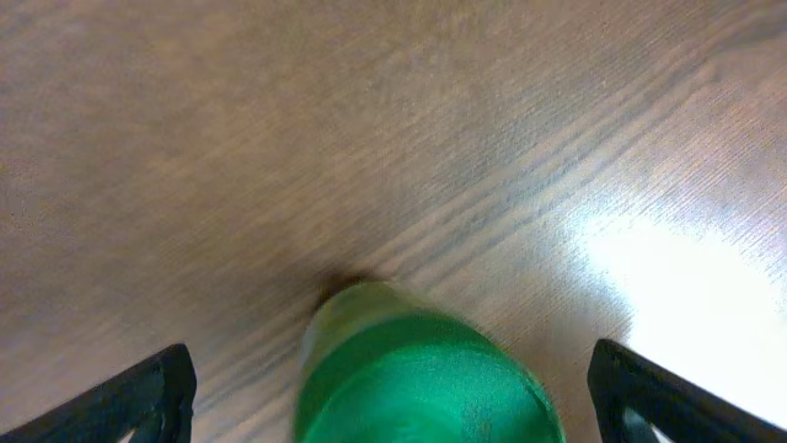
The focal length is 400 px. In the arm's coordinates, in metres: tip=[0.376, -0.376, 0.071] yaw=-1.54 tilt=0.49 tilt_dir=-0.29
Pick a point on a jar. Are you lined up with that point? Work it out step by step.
Jar: pixel (418, 382)
Spot straight below the gripper: (391, 363)
Offset right in the picture: about 0.005 m
Offset up in the picture: about -0.002 m
Picture right, in the arm's axes = (cos(yaw), sin(yaw)) = (cos(-1.54), sin(-1.54)) = (0.031, -1.000)
Picture up, in the arm's axes = (-sin(yaw), cos(yaw)) = (1.000, 0.031)
Move = offset right * picture right + offset up * picture up = 0.005 * (0.031, -1.000) + (-0.002) * (1.000, 0.031) = (-0.002, -0.005) m
New position = tip + move = (0.376, -0.376) + (-0.002, -0.005) = (0.374, -0.381) m
Distance to move = sqrt((-0.002)^2 + (-0.005)^2) = 0.005 m
Lined up (within 0.02 m)? 0.005 < 0.02, so yes
